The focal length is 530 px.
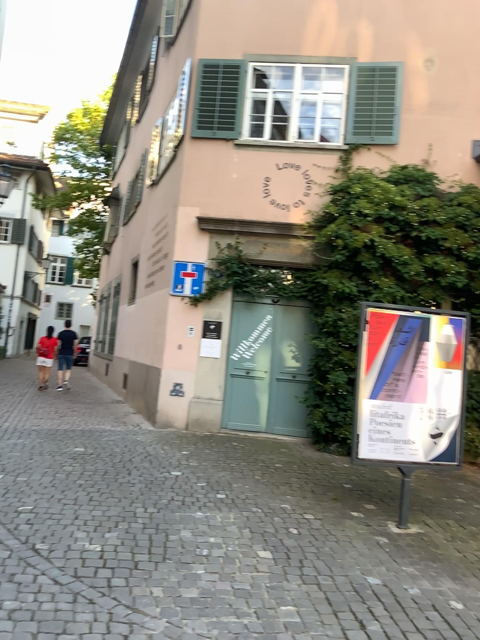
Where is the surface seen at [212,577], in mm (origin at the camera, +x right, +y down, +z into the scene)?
(-164, 1632, 3285)

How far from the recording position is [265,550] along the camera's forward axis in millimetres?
3783

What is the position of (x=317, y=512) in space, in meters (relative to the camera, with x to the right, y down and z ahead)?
(0.69, 1.76, 4.70)

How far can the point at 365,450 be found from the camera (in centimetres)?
463

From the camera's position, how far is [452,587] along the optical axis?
3.50 meters

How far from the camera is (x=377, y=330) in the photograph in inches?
186

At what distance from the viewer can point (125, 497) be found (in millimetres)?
4547

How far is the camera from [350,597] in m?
3.24

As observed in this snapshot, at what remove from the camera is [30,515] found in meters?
3.96

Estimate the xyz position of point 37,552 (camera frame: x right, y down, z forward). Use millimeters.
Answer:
(-1280, 1520, 3379)

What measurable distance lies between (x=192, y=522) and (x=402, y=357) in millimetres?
2273

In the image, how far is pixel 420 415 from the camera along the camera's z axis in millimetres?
4699

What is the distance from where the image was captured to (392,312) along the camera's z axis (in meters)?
4.76

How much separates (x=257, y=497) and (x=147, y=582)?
1.93 m

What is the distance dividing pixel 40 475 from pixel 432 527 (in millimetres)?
3514
